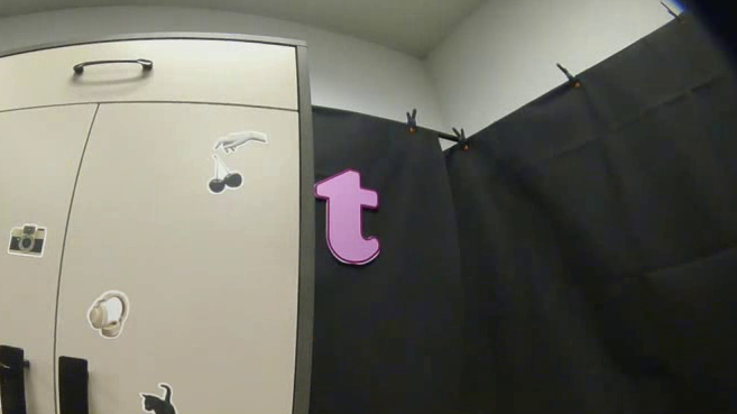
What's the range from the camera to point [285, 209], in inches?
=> 15.2 in
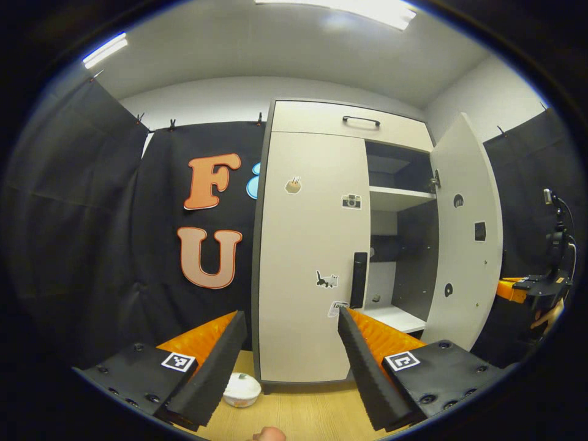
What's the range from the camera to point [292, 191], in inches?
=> 17.9 in
